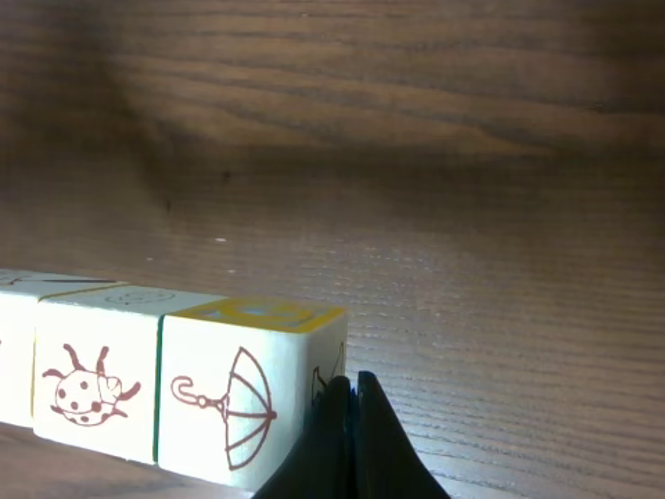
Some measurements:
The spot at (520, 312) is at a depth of 199 mm.
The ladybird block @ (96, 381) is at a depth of 85 mm.
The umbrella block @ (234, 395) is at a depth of 78 mm.
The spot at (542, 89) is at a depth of 204 mm.
